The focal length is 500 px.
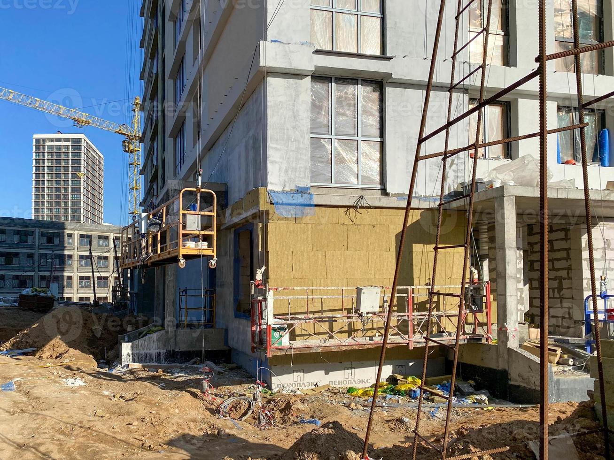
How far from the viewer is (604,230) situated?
1509cm

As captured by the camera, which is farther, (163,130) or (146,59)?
(146,59)

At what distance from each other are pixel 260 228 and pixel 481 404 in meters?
6.44

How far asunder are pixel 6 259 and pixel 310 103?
6678cm

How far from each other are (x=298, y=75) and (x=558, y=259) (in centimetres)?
968

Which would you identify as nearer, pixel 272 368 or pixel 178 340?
pixel 272 368

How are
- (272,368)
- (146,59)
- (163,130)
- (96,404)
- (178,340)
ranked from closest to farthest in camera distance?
(96,404) < (272,368) < (178,340) < (163,130) < (146,59)

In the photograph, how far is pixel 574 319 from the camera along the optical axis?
14.9 m

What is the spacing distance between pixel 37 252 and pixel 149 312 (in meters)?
45.8

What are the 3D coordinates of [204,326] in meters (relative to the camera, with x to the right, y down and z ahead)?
(-3.55, 3.36, 17.41)

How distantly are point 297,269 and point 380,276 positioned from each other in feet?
7.43

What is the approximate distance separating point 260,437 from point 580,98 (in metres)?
7.47

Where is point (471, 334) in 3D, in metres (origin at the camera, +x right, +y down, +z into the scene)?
(3.87, 2.46, 11.77)

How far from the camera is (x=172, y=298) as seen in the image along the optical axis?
56.1 feet

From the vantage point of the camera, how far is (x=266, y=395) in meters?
11.8

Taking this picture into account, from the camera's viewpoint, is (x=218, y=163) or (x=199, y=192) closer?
(x=199, y=192)

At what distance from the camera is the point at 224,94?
17.0 meters

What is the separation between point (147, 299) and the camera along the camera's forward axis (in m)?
33.2

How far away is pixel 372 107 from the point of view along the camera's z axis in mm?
13781

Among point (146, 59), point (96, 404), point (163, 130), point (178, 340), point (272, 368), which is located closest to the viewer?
point (96, 404)

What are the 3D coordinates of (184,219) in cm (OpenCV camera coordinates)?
(-319, -26, 1310)

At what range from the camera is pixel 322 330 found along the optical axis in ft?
40.6

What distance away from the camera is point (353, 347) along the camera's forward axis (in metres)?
11.4
